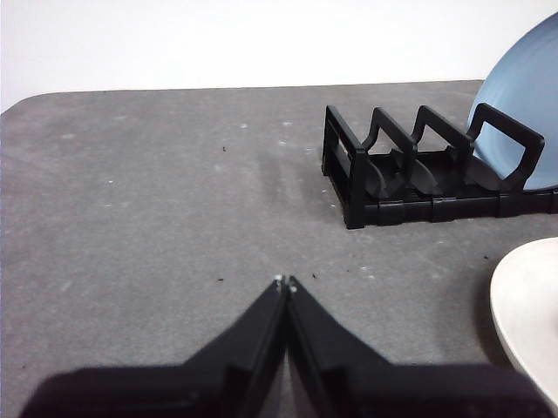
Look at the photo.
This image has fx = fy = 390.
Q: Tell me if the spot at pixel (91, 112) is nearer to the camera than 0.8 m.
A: Yes.
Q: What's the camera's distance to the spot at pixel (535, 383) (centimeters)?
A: 21.0 cm.
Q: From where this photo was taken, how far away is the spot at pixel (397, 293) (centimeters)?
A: 29.8 cm.
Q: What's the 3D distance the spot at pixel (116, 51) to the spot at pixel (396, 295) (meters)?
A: 0.654 m.
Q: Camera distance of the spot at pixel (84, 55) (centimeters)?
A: 69.7 cm.
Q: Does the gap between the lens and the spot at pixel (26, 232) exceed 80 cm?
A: No.
